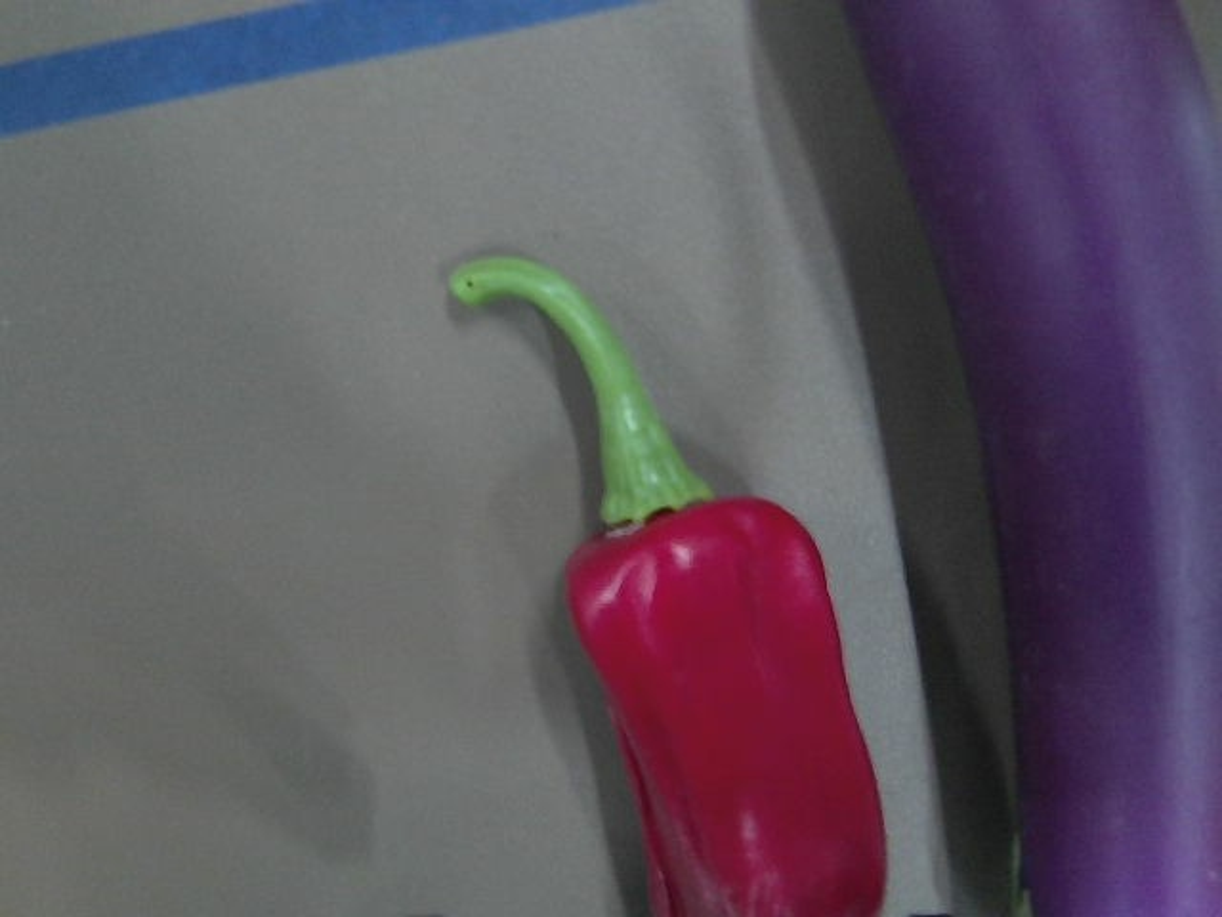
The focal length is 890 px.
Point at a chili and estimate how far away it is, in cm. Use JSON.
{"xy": [736, 726], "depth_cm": 13.8}
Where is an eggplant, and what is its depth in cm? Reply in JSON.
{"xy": [1089, 384], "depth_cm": 12.5}
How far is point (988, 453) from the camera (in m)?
0.142
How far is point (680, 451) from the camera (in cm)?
15.6
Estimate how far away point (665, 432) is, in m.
0.147
